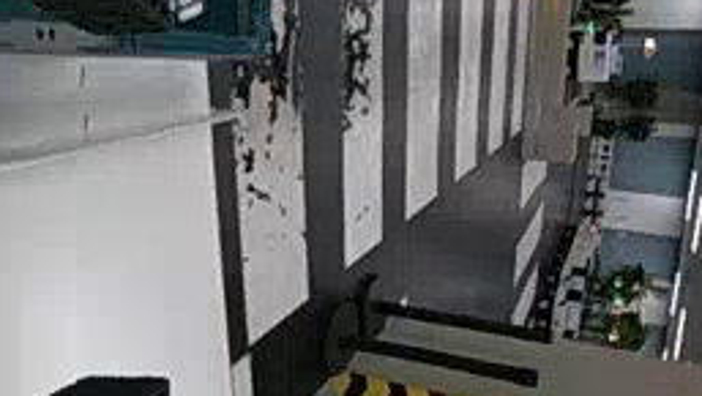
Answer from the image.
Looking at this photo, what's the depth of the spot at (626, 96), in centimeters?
about 1342.0 centimeters
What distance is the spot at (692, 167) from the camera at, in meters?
about 13.320 meters
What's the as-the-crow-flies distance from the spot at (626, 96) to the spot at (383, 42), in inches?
about 491.5 inches
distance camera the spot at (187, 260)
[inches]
about 22.6 inches
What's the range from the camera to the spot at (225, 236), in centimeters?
about 186.4 centimeters
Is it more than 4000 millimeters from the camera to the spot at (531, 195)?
yes
